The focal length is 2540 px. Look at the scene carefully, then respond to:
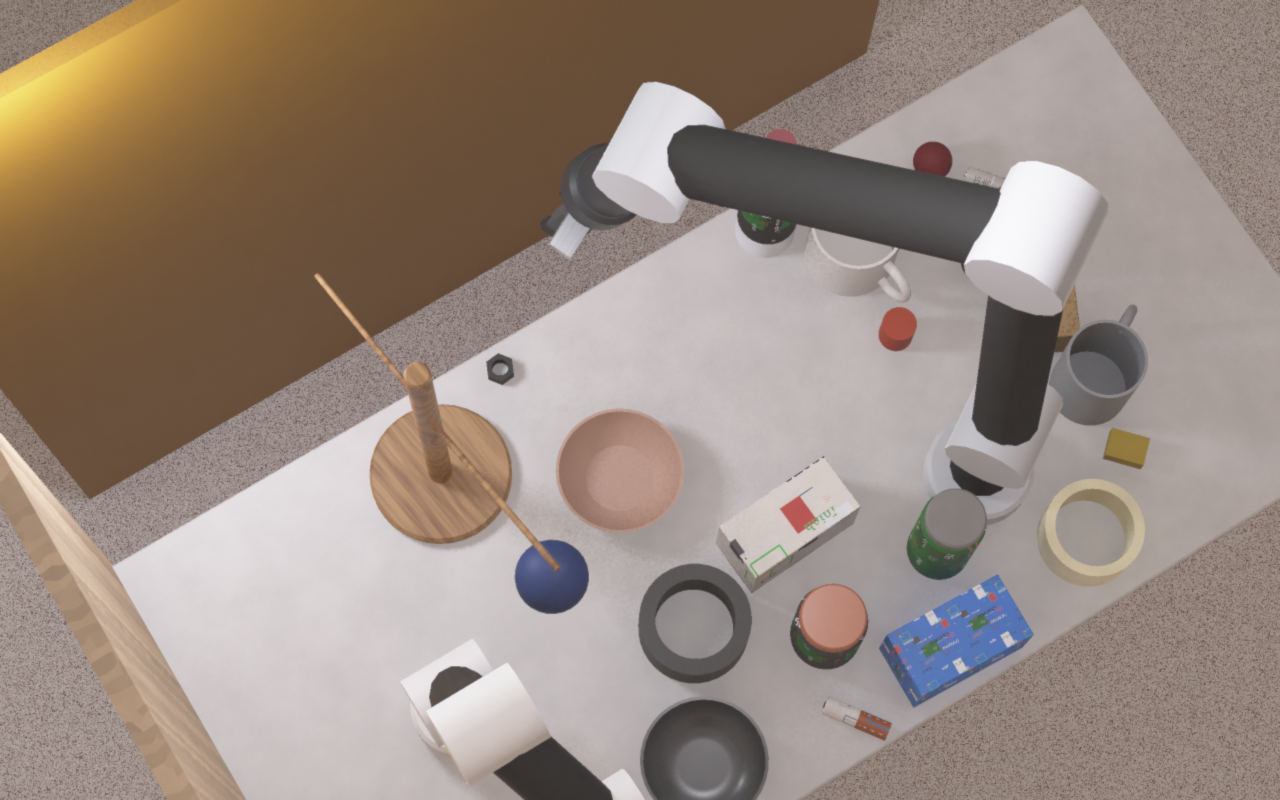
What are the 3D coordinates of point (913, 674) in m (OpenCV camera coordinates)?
(0.254, 0.255, 2.360)

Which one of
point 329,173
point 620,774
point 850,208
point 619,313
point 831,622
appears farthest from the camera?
point 329,173

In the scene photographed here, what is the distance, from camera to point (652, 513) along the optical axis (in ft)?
8.039

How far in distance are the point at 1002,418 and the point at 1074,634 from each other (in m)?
1.028

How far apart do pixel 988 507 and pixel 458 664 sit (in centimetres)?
53.8

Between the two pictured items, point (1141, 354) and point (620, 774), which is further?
point (1141, 354)

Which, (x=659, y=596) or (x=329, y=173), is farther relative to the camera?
(x=329, y=173)

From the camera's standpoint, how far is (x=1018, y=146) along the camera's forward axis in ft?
8.470

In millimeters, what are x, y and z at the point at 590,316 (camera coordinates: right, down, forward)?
(-49, -83, 2524)

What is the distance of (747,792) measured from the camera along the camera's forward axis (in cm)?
238.1

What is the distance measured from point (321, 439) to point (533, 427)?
78.6 cm

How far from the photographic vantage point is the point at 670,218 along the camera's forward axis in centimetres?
207.5

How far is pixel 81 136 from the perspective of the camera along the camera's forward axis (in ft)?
7.557

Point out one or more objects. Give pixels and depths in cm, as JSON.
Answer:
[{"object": "mug", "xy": [1100, 370], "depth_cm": 251.3}, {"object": "jar", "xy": [946, 534], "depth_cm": 232.8}]

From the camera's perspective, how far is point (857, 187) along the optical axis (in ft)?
6.374

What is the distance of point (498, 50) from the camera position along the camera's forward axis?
2.670 meters

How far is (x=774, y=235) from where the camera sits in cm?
248.1

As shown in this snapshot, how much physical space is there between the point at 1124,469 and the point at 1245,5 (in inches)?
44.99
